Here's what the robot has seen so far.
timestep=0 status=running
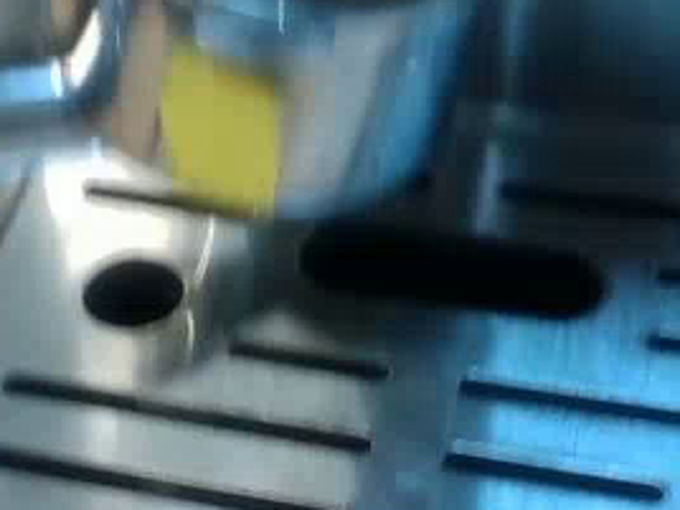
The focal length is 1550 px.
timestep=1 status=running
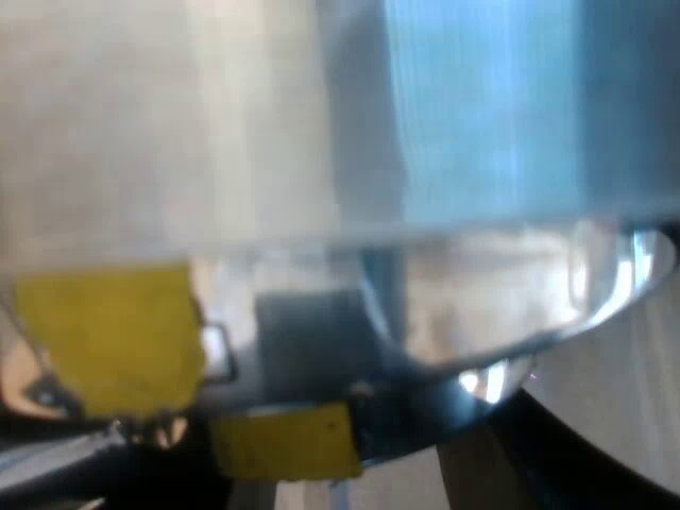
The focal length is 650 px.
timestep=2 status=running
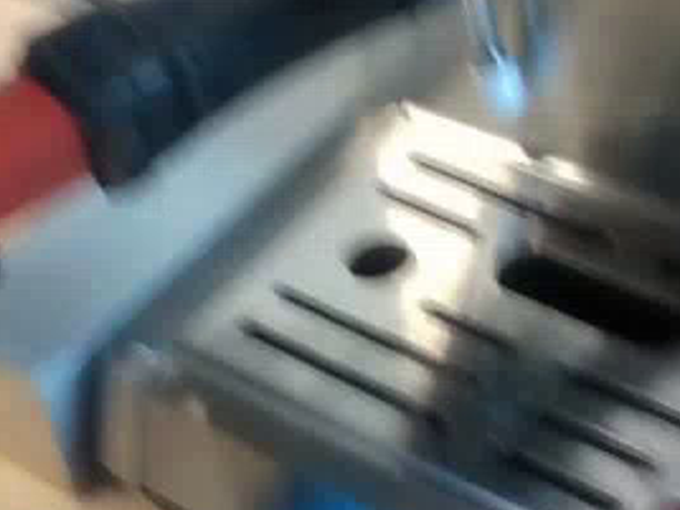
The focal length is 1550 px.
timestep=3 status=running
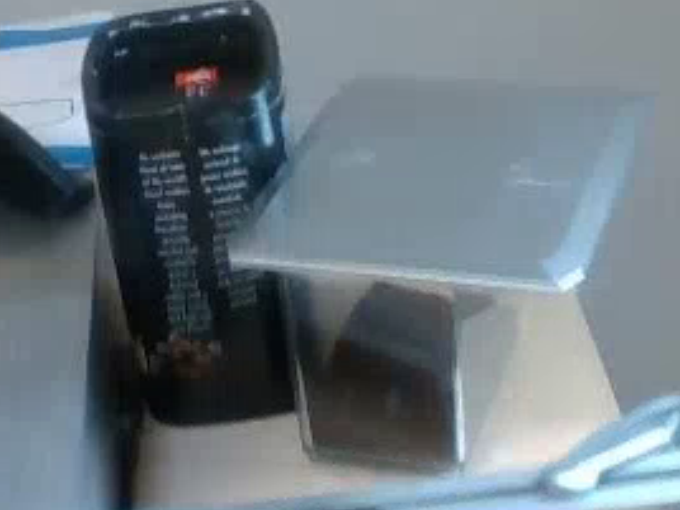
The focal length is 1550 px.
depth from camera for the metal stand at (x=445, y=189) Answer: Roughly 0.619 metres.
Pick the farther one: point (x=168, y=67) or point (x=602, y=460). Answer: It would be point (x=168, y=67).
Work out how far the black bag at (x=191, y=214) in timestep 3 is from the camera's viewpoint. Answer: Roughly 0.651 metres.
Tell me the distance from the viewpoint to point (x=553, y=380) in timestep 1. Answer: Roughly 0.477 metres.
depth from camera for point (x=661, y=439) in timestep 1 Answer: Estimated at 0.422 metres.
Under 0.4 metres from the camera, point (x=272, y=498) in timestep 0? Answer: yes
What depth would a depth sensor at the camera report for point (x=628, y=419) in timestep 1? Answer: Close to 0.438 metres.
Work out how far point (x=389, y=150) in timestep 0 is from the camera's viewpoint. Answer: Around 0.239 metres.
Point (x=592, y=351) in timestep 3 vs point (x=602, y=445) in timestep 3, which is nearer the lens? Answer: point (x=602, y=445) in timestep 3
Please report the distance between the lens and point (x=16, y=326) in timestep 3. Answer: Roughly 0.655 metres from the viewpoint.
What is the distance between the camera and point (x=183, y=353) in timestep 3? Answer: About 0.688 metres from the camera.
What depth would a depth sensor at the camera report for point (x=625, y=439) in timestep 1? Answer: Close to 0.424 metres.
